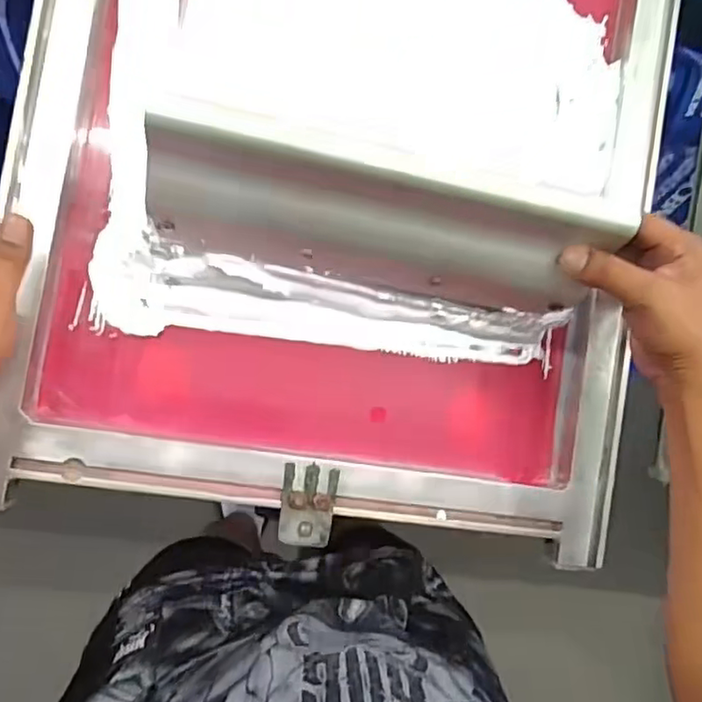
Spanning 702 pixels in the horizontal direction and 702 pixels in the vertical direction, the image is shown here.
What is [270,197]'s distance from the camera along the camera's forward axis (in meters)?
0.415

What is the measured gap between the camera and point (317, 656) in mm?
314

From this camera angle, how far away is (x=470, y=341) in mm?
503

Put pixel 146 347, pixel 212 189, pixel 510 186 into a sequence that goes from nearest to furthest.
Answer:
pixel 212 189, pixel 146 347, pixel 510 186

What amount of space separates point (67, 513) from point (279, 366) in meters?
0.821

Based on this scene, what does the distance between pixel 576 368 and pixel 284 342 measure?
23.6 cm

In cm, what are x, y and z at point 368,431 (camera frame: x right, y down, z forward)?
(1.4, 6.3, 48.4)

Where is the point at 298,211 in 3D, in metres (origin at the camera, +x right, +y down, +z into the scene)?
(-0.036, -0.096, 0.422)

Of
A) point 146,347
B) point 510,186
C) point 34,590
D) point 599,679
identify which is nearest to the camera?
point 146,347

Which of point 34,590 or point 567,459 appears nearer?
point 567,459

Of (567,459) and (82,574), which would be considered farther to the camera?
(82,574)

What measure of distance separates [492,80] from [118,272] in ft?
1.119

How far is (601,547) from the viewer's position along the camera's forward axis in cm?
48.6

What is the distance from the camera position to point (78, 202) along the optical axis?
1.479 feet

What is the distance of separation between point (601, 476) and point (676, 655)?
5.96 inches

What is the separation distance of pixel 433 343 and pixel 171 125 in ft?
0.834

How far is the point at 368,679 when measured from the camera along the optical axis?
11.77 inches

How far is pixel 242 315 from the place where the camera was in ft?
1.582

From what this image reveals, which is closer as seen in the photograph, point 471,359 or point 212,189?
point 212,189

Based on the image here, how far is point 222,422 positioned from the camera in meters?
0.471

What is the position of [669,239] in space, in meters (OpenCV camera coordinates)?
(0.207, -0.073, 0.401)

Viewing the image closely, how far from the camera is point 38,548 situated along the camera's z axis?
1.074 metres

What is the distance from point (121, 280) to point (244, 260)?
0.312 ft
